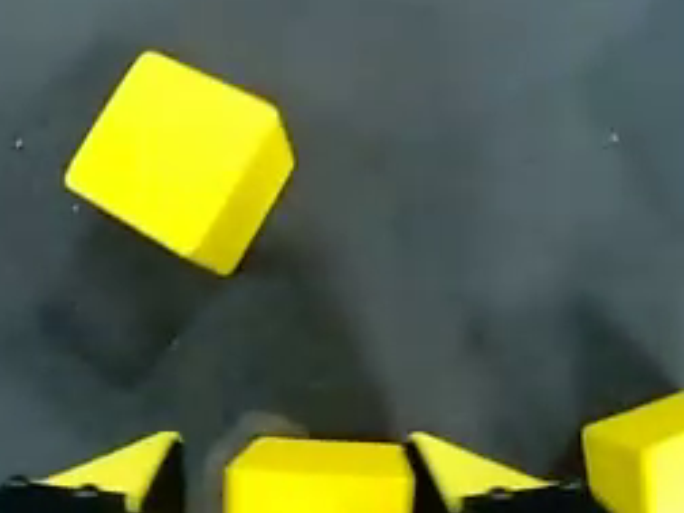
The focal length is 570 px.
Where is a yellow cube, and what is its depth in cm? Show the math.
Location: (185, 158)
Endpoints: (144, 231), (229, 86)
Size in the image = √((229 - 144)² + (231 - 86)²) = 168 px
Physical size ≈ 3.0 cm
Depth = focal length × physical size / size in the image = 570 × 3.0 / 168 = 10.2 cm
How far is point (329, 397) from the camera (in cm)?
11.6
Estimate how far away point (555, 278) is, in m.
0.116
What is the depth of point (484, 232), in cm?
12.0
